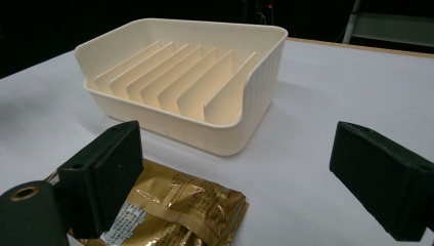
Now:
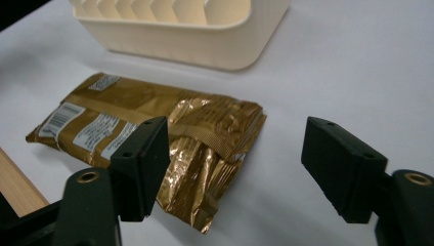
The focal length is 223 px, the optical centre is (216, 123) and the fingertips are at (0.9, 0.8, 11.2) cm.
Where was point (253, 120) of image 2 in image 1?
[237, 209]
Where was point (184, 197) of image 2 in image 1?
out of view
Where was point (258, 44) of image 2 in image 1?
[245, 137]
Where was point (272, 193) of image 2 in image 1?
out of view
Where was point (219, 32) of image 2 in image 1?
[214, 129]
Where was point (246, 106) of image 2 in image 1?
[231, 195]
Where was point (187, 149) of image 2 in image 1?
[179, 236]
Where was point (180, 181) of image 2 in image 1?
out of view
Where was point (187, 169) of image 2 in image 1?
out of view
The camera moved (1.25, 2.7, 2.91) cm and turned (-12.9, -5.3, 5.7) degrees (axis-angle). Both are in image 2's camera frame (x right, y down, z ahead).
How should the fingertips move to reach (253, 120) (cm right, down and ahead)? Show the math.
Same point in image 1: (237, 209)
Lens distortion: small
With the camera's turn undone = (237, 209) rotated by (12.9, 5.3, -5.7) degrees = (262, 153)
Parallax in y = 153 - 120 = 33 px
Pixels from centre = 153 - 123 = 30 px
Depth = (focal length × move down - pixels from centre × move ahead) / parallax = (223 × 2.7 - 30 × 2.91) / 33 = (602.1 - 87.3) / 33 = 514.8 / 33 = 15.6 cm
Right of the camera = (x - centre x) × depth / focal length = (253 - 216) × 15.6 / 223 = 2.6 cm
Down from the camera = (y - centre y) × depth / focal length = (120 - 123) × 15.6 / 223 = -0.2 cm
Offset = (right, down, depth) - fingertips = (2.6, -0.2, 15.6) - (0.9, 0.8, 11.2) = (1.7, -1.0, 4.4) cm
If I closed now, would that point be between the fingertips? no
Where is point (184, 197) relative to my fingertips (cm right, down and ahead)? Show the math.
Same point in image 1: out of view, so can't triangulate
Estimated depth ≈ 12.5 cm
Right of the camera = (x - centre x) × depth / focal length = (184 - 216) × 12.5 / 223 = -1.8 cm
Down from the camera = (y - centre y) × depth / focal length = (197 - 123) × 12.5 / 223 = 4.1 cm
Offset = (right, down, depth) - fingertips = (-1.8, 4.1, 12.5) - (0.9, 0.8, 11.2) = (-2.7, 3.3, 1.3) cm
If I closed now, would that point be between the fingertips? no
